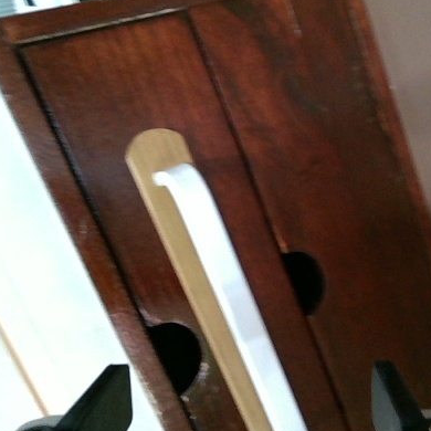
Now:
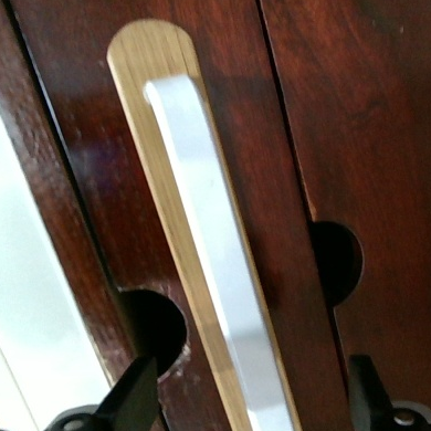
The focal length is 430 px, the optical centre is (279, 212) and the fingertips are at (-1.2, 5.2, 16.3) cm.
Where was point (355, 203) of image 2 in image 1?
[312, 235]
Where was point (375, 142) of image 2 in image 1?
[319, 189]
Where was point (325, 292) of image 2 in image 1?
[301, 305]
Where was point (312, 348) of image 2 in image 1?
[298, 350]
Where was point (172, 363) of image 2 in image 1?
[194, 378]
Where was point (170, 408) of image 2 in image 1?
[199, 416]
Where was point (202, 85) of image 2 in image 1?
[196, 167]
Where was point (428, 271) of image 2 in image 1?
[373, 278]
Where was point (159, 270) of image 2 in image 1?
[179, 306]
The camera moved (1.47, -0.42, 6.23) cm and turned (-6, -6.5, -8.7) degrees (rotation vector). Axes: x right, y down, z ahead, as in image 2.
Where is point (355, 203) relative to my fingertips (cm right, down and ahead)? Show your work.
Same point in image 1: (312, 235)
Lens distortion: small
Corrected for the turn = (312, 235) rotated by (6, 6.5, 8.7) degrees = (361, 199)
Disparity in x = 361 - 355 = 6 px, too small to triangulate
Depth by eye ≈ 18.5 cm
Right of the camera = (x - centre x) * depth / focal length = (355 - 279) * 18.5 / 430 = 3.3 cm
Down from the camera = (y - centre y) * depth / focal length = (203 - 212) * 18.5 / 430 = -0.4 cm
From the fingertips = (right, down, depth) - fingertips = (3.3, -0.4, 18.5) - (-1.2, 5.2, 16.3) = (4.5, -5.6, 2.2) cm
Between the fingers? no
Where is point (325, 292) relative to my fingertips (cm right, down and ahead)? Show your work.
Same point in image 1: (301, 305)
Lens distortion: small
Corrected for the turn = (301, 305) rotated by (6, 6.5, 8.7) degrees = (339, 265)
Disparity in y = 265 - 292 = -27 px
Pixels from centre = 265 - 212 = 53 px
Depth = (focal length * move down - pixels from centre * move ahead) / disparity = (430 * (-0.42) - 53 * 6.23) / (-27) = (-180.6 - 330.19) / (-27) = -510.79 / (-27) = 18.9 cm
Right of the camera = (x - centre x) * depth / focal length = (325 - 279) * 18.9 / 430 = 2.0 cm
Down from the camera = (y - centre y) * depth / focal length = (292 - 212) * 18.9 / 430 = 3.5 cm
From the fingertips = (right, down, depth) - fingertips = (2.0, 3.5, 18.9) - (-1.2, 5.2, 16.3) = (3.2, -1.7, 2.6) cm
Between the fingers? no
